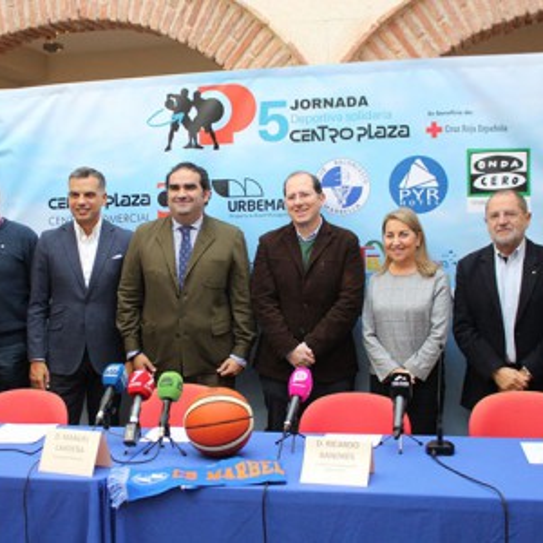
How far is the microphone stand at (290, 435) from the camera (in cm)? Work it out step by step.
Edges: (299, 410), (280, 459)
Real size parallel to the image plane ≈ 16.9 cm
Apparent size = √((299 − 280)² + (459 − 410)²) = 53 px
Focal length ≈ 790 px
Depth = focal length × real size / apparent size = 790 × 16.9 / 53 = 251.9 cm
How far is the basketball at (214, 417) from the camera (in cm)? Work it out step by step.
Edges: (183, 422), (254, 422)
Real size parallel to the image plane ≈ 20.5 cm
Apparent size = 254 − 183 = 71 px
Depth = focal length × real size / apparent size = 790 × 20.5 / 71 = 228.1 cm
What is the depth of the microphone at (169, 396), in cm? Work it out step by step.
Edges: (171, 371), (163, 436)
Real size parallel to the image plane ≈ 20.7 cm
Apparent size = √((171 − 163)² + (436 − 371)²) = 65 px
Depth = focal length × real size / apparent size = 790 × 20.7 / 65 = 251.6 cm
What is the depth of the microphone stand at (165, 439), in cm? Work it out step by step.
Edges: (139, 452), (186, 452)
Real size parallel to the image plane ≈ 15.0 cm
Apparent size = 186 − 139 = 47 px
Depth = focal length × real size / apparent size = 790 × 15.0 / 47 = 252.1 cm
